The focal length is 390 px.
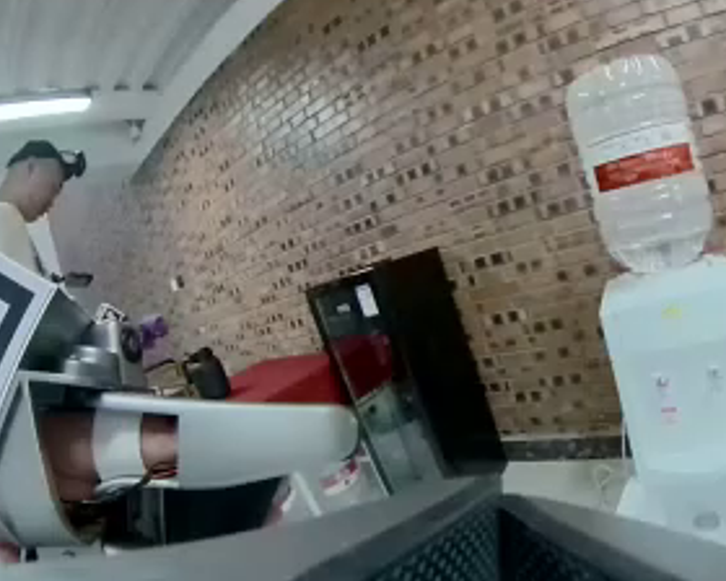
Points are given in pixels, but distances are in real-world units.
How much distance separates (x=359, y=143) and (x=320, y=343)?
107.8 cm

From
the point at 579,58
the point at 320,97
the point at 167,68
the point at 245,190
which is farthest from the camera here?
the point at 167,68

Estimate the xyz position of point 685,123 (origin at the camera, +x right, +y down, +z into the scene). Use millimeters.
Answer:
(561, -318, 511)

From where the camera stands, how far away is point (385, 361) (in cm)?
131.9

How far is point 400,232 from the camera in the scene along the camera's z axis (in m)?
1.612

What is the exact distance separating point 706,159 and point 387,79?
1184mm

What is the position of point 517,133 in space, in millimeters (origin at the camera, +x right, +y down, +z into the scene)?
(486, -531, 1172)

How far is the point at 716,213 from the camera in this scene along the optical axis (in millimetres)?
811

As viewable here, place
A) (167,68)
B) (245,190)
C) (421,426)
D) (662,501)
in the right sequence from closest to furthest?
1. (662,501)
2. (421,426)
3. (245,190)
4. (167,68)

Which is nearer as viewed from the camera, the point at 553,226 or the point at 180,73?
the point at 553,226

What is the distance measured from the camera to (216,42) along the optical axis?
84.34 inches

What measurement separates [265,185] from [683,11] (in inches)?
77.91

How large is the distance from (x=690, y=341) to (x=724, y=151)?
27.37 inches

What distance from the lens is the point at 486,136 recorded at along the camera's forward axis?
1248mm

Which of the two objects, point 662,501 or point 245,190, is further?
point 245,190

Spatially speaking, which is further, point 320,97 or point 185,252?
point 185,252

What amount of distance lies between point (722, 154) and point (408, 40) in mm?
1168

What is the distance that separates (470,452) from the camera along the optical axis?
136.8 centimetres

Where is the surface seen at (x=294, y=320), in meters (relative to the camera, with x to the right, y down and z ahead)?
(-0.387, 0.165, 2.284)

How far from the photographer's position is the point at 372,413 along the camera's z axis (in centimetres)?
145.1

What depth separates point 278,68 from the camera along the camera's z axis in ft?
6.039

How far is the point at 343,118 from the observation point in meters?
1.645

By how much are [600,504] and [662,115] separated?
122.4 cm
